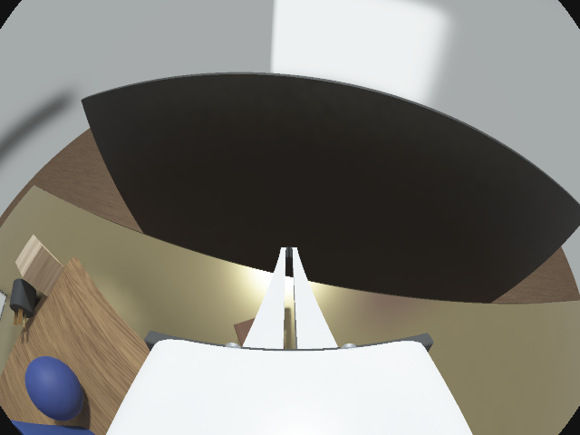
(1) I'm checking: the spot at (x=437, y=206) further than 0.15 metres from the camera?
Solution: Yep
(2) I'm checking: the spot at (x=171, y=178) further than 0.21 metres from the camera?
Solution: Yep
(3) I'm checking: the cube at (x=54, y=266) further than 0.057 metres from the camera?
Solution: Yep
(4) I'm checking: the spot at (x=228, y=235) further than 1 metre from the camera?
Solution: Nope
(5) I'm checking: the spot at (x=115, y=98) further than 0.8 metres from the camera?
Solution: Nope
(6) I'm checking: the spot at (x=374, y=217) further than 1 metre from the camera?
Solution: Nope
